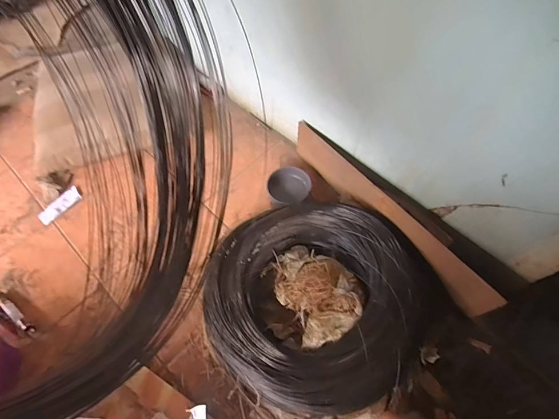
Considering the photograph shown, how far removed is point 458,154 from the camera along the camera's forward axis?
19.58 inches

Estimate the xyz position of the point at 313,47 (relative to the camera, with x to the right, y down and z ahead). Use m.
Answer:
(0.059, -0.282, 0.560)

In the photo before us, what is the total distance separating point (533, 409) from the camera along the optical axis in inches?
21.55

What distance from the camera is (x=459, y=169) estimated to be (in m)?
0.51

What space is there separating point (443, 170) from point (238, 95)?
52.6cm

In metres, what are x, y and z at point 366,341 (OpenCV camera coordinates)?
(0.135, 0.204, 0.501)

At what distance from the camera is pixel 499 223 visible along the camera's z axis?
525 mm

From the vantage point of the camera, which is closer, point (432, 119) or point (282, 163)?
point (432, 119)

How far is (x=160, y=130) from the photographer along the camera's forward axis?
758mm

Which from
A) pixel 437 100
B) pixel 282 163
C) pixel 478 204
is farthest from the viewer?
pixel 282 163

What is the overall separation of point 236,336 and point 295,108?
470 millimetres

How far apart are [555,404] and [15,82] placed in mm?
1438

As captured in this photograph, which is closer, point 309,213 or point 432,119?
point 432,119

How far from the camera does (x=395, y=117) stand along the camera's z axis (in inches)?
21.24

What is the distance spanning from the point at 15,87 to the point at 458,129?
1.11 meters

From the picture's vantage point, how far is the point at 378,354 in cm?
48.9

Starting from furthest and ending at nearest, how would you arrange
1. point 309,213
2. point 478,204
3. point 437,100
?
point 309,213, point 478,204, point 437,100

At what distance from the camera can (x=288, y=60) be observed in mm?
624

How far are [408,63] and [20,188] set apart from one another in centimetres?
84.7

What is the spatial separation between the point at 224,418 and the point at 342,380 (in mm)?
207

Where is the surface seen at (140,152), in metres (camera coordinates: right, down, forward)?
(-0.332, -0.137, 0.771)

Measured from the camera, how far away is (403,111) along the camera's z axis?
52.4 centimetres
